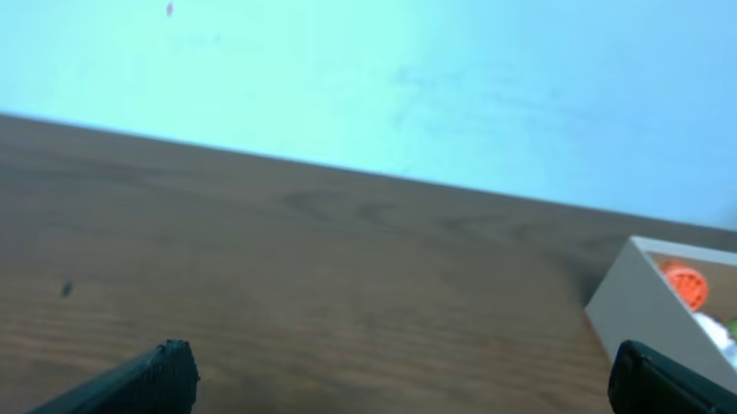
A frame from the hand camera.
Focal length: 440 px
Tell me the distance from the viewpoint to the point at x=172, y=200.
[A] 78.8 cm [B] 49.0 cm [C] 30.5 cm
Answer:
B
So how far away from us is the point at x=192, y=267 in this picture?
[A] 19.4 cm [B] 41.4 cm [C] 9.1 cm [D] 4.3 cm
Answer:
B
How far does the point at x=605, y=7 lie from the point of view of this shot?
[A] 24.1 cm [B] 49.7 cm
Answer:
B
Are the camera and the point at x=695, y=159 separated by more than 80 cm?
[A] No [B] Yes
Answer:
A
